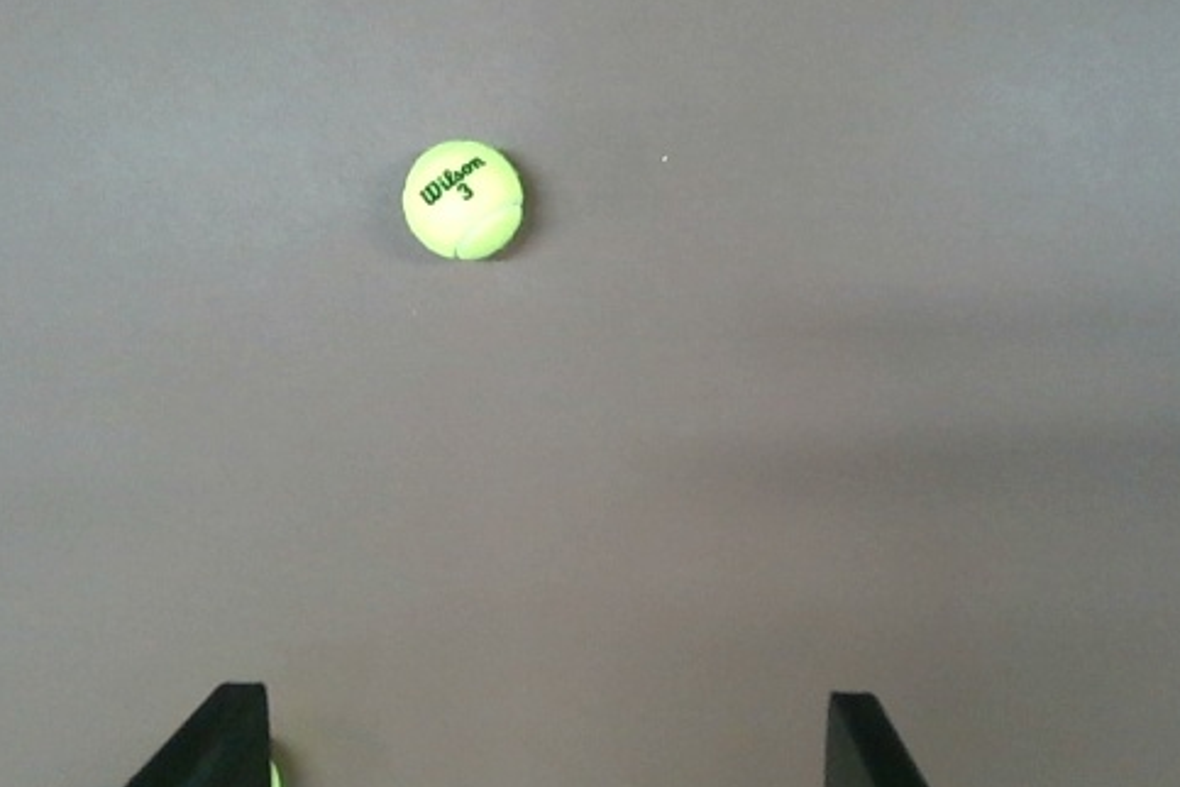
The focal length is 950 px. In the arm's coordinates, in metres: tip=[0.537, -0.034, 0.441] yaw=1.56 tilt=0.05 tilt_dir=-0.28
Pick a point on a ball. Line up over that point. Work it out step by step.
Ball: pixel (462, 199)
Spot straight below the gripper: (601, 391)
Error right in the image: about -0.073 m
Error up in the image: about 0.118 m
Image right, in the arm's axes = (cos(yaw), sin(yaw)) = (cos(1.56), sin(1.56)) = (0.011, 1.000)
Image up, in the arm's axes = (-sin(yaw), cos(yaw)) = (-1.000, 0.011)
Move = error right * image right + error up * image up = -0.073 * (0.011, 1.000) + 0.118 * (-1.000, 0.011) = (-0.119, -0.072) m
New position = tip + move = (0.537, -0.034) + (-0.119, -0.072) = (0.418, -0.106) m
Length of the move = sqrt((-0.119)^2 + (-0.072)^2) = 0.139 m
Lined up before moving (within 0.02 m)? 0.139 >= 0.02, so no
